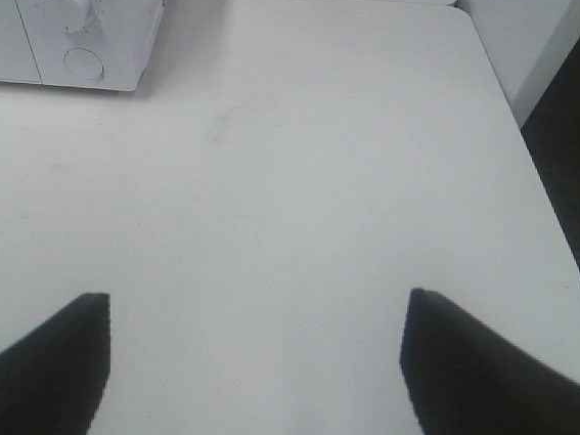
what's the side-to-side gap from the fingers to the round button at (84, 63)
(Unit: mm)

157 millimetres to the left

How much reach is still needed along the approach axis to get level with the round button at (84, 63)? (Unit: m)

0.403 metres

